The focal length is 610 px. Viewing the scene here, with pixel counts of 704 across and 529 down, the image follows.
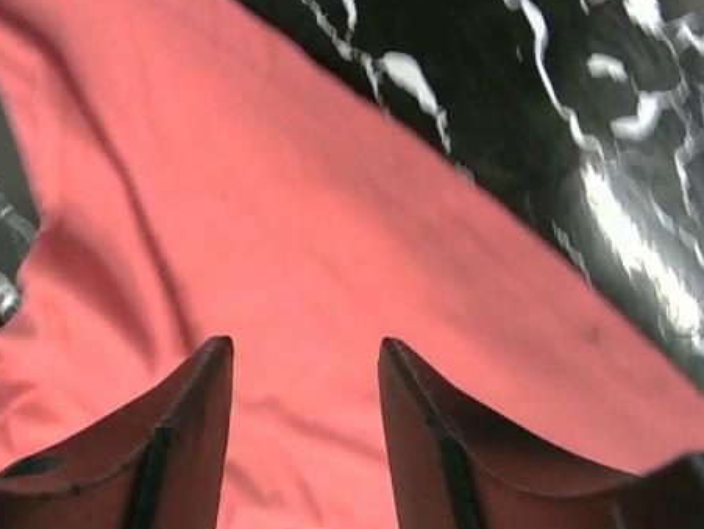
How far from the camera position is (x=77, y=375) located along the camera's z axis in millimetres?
309

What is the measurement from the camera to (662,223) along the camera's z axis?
22.4 centimetres

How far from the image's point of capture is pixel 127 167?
0.841 feet

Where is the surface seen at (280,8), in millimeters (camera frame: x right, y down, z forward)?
(-26, -93, 221)

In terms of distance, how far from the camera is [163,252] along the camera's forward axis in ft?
0.891

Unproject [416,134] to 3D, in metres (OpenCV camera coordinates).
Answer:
(0.023, -0.048, 0.229)

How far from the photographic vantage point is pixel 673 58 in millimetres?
202

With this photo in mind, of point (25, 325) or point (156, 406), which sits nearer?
point (156, 406)

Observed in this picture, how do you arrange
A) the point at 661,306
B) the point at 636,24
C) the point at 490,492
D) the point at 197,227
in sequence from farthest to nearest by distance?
the point at 197,227 → the point at 661,306 → the point at 636,24 → the point at 490,492

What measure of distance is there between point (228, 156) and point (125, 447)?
18.0cm

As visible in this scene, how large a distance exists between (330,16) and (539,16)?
2.79 inches

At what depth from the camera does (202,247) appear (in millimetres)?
267

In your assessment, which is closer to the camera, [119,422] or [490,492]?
[490,492]

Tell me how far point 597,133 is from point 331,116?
0.094 meters

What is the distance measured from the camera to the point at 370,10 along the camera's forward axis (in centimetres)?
21.4

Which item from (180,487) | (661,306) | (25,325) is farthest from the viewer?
(25,325)

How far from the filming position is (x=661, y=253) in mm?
229

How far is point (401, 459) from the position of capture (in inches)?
4.60

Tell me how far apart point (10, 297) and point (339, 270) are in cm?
18.3

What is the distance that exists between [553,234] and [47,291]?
0.724ft

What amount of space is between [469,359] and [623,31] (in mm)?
136

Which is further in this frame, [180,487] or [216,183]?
[216,183]

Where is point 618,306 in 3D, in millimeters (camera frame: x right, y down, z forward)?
(102, 16, 241)
